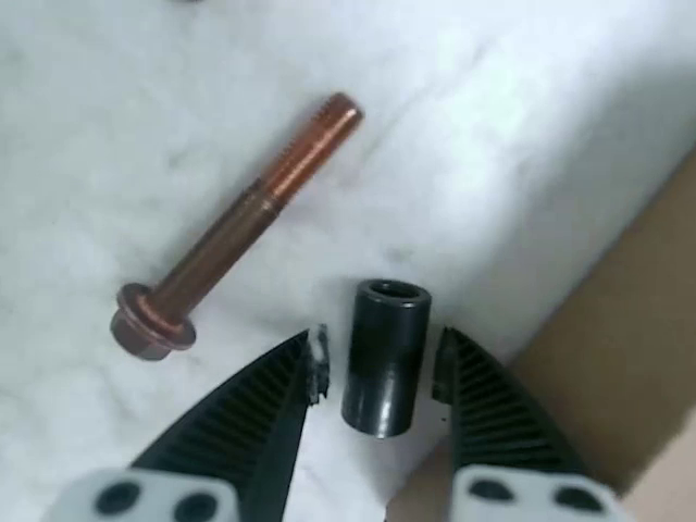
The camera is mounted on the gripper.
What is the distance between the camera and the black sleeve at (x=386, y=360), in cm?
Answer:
The depth is 11.6 cm.
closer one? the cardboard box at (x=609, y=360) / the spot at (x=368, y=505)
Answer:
The cardboard box at (x=609, y=360) is closer to the camera.
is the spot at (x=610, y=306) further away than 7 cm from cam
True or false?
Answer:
True
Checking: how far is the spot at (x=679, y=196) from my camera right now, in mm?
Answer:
Roughly 113 mm from the viewpoint.
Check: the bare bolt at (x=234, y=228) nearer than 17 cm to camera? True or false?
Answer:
True
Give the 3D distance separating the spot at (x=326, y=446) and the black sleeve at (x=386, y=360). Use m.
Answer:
Roughly 0.036 m.
